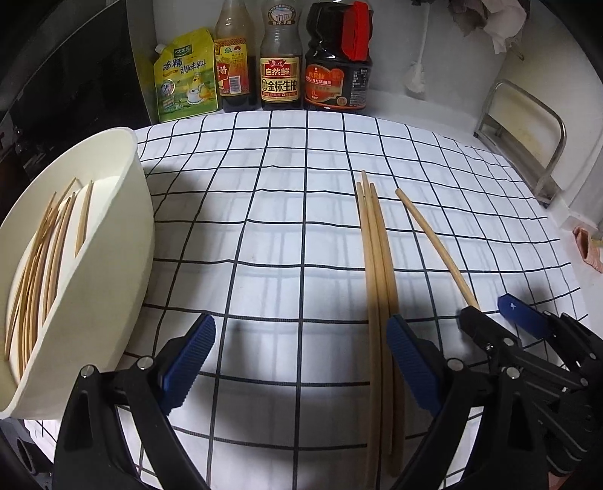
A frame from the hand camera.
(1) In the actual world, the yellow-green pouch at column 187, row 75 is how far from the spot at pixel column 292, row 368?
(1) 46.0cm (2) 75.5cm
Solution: 1
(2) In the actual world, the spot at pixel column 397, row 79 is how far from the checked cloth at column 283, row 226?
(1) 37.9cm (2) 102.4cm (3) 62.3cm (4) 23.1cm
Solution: 1
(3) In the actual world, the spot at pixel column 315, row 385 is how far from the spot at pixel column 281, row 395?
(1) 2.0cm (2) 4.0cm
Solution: 1
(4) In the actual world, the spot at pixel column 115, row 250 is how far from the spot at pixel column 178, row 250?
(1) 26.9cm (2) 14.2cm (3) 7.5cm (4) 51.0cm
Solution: 3
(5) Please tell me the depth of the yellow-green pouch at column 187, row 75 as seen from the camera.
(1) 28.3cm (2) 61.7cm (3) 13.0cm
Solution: 1
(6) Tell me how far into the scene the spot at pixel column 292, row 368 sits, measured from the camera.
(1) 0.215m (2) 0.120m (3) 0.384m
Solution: 2
